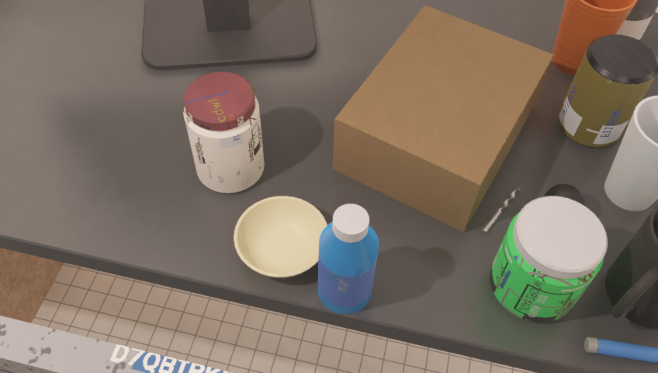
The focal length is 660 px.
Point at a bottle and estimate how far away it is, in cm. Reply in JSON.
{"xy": [347, 260], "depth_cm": 55.5}
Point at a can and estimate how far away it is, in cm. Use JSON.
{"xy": [607, 89], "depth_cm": 68.5}
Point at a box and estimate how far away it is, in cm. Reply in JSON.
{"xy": [439, 115], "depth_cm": 66.8}
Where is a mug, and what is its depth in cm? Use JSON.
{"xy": [631, 270], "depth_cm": 60.1}
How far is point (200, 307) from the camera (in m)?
1.41
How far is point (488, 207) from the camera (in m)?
0.70
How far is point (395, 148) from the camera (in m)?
0.65
